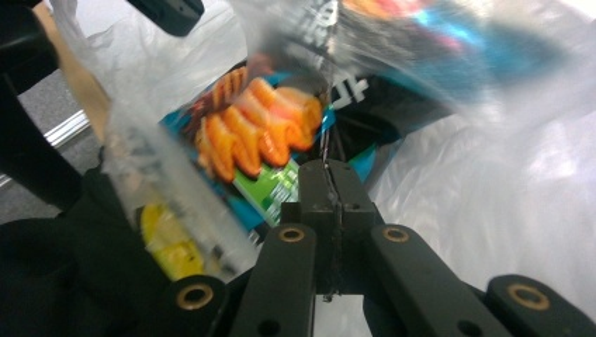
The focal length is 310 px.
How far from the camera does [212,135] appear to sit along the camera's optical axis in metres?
0.176

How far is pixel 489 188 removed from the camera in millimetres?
205

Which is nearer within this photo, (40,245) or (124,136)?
(124,136)

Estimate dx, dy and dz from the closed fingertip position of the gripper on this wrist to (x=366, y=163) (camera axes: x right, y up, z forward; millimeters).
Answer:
(28, 9, 52)

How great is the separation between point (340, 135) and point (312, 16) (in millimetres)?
61

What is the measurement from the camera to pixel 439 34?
147 mm

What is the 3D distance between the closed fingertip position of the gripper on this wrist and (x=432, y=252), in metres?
0.053

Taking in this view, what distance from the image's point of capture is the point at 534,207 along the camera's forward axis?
7.67 inches

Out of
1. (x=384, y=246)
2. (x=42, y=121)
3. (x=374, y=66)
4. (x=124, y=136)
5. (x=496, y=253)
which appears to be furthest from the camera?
(x=42, y=121)

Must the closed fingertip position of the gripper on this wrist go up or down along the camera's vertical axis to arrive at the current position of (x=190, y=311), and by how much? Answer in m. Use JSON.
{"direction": "down", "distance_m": 0.018}

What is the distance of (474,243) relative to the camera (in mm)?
193

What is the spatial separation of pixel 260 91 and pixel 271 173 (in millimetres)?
45

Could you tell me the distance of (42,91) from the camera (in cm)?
126.7

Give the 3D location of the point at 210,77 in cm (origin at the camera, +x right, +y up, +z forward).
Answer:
(-8.0, 8.3, 28.0)

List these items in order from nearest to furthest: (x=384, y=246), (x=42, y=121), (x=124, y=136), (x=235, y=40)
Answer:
(x=384, y=246), (x=124, y=136), (x=235, y=40), (x=42, y=121)

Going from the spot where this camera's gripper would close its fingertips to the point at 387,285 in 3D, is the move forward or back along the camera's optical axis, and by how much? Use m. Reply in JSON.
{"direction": "back", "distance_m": 0.052}

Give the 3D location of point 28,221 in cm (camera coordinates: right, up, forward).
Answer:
(-29.8, -5.9, 33.7)

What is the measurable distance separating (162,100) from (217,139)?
0.435 ft

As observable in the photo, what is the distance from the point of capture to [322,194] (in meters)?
0.088

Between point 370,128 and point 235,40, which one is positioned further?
point 235,40

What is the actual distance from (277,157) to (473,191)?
0.461 feet

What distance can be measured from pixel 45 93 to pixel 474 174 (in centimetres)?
160.7

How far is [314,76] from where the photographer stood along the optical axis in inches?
6.17

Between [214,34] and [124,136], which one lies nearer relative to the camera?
[124,136]

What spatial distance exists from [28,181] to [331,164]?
0.502m

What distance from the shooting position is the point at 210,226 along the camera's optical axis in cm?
17.5

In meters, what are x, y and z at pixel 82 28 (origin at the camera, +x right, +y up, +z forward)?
(-0.241, 0.156, 0.339)
